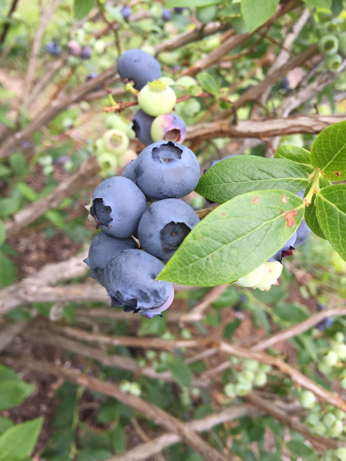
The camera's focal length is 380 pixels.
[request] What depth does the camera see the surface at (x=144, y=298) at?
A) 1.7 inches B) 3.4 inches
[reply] B
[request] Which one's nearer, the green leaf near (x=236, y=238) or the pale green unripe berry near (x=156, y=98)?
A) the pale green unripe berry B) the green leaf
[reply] B
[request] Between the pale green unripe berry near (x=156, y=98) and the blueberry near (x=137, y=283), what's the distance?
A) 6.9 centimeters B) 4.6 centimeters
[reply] A
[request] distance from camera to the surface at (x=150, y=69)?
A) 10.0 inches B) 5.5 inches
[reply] B
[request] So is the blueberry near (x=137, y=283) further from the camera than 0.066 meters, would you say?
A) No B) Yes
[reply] B
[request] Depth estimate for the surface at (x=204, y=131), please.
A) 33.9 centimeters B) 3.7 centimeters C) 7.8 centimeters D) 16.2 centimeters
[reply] D
